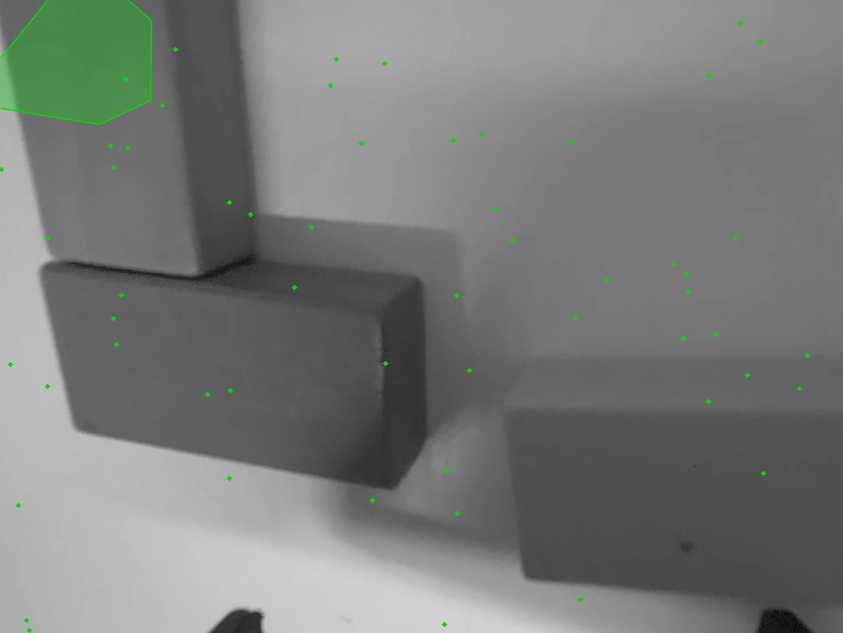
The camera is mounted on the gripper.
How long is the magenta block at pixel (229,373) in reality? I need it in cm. 6.3 centimetres.
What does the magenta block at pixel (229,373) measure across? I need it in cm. 3.0 centimetres.
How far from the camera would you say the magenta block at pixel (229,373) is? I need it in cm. 9.2 centimetres.
